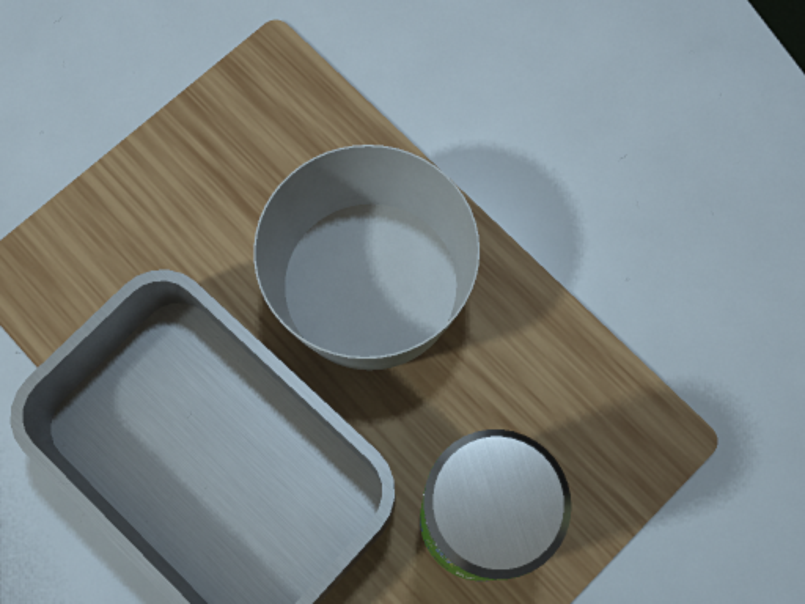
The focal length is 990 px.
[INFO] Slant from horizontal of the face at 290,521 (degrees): 0
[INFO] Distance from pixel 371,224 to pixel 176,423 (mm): 165
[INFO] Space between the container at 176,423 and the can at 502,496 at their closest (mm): 14
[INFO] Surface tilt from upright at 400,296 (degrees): 90
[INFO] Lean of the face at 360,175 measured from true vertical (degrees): 7
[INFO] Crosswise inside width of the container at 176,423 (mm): 113
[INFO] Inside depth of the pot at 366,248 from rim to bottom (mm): 65
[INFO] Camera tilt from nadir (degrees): 16
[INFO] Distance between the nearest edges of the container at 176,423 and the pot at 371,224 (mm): 15
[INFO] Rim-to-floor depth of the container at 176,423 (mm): 44
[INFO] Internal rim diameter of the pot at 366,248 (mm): 119
